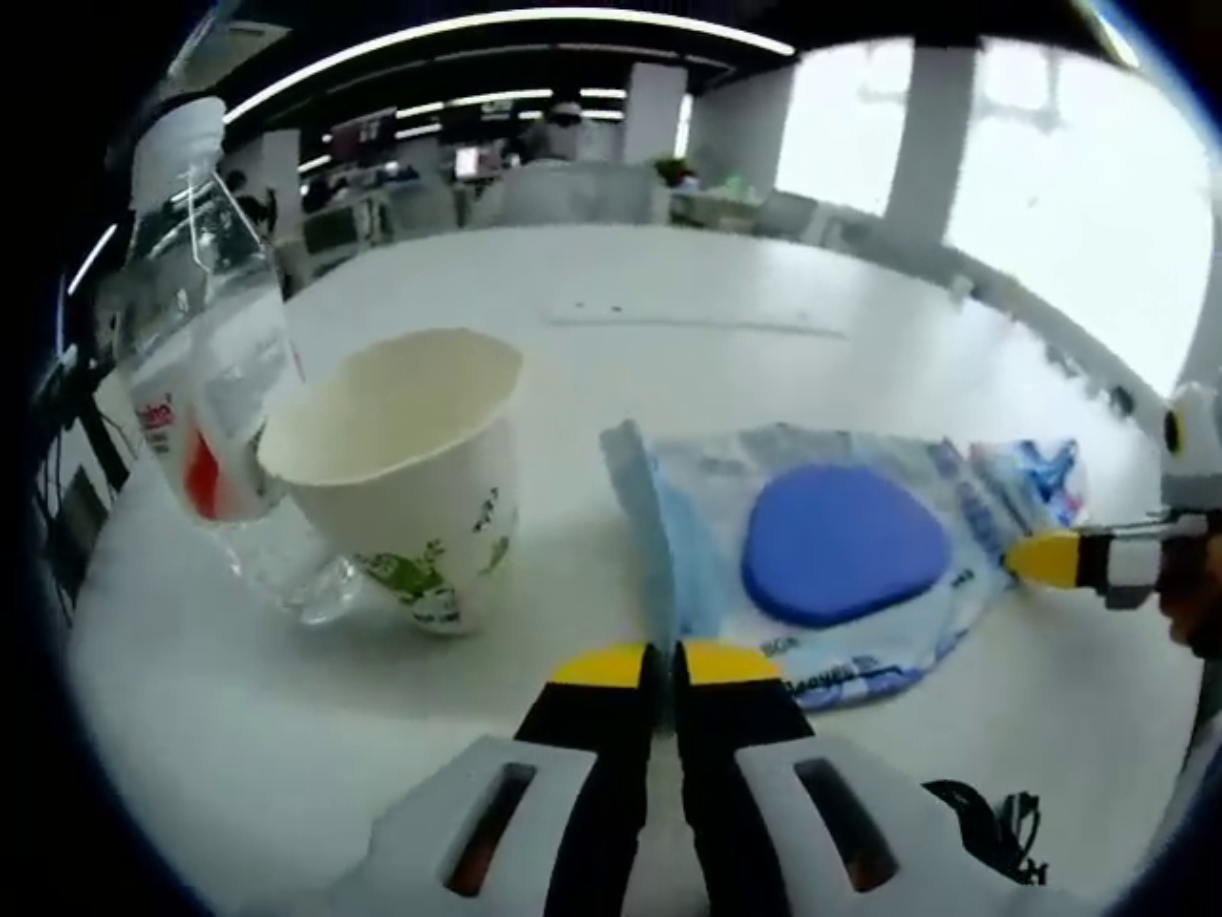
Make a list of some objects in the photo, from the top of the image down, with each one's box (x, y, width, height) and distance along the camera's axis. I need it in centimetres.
white paper cup: [258, 329, 265, 305]; 7.1 cm
blue plastic object: [743, 466, 208, 163]; 15.0 cm

